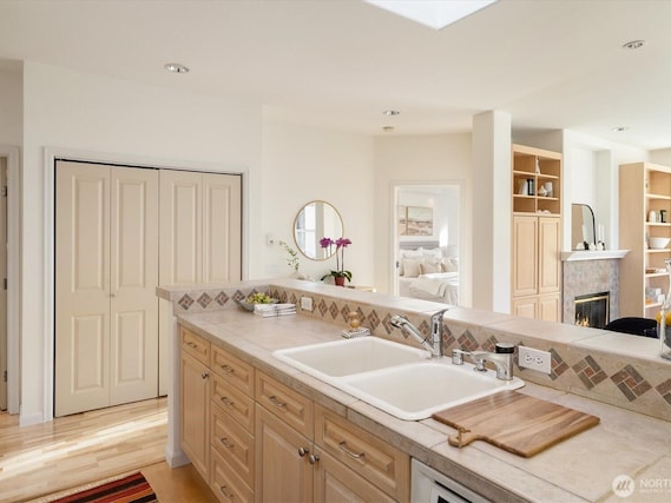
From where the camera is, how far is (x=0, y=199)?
3556 mm

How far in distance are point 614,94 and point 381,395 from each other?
4.02 meters

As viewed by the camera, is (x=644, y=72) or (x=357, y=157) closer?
(x=644, y=72)

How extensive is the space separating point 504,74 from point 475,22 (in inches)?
38.7

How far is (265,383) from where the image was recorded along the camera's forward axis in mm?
1684

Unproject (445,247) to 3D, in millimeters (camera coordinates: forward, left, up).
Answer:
(8908, -2207, 72)

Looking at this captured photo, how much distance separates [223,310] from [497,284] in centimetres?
292

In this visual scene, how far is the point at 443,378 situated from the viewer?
62.3 inches

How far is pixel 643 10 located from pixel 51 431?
4.64 metres

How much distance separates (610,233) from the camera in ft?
20.0

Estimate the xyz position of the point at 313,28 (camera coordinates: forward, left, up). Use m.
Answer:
(2.72, 0.14, 1.36)

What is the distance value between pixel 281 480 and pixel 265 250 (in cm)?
363

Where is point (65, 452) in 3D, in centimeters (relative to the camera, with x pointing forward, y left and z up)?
(287, 172, -129)

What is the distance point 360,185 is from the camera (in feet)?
19.0

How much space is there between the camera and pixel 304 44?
2.93m

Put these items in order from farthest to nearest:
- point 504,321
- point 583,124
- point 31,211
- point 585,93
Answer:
point 583,124
point 585,93
point 31,211
point 504,321

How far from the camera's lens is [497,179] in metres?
4.51

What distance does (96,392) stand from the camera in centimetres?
356

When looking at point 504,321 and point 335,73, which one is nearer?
point 504,321

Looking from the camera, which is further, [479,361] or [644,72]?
[644,72]

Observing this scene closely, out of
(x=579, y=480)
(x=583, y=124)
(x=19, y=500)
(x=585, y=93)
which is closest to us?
(x=579, y=480)

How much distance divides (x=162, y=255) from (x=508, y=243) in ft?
11.2

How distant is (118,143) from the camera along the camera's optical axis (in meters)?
3.61
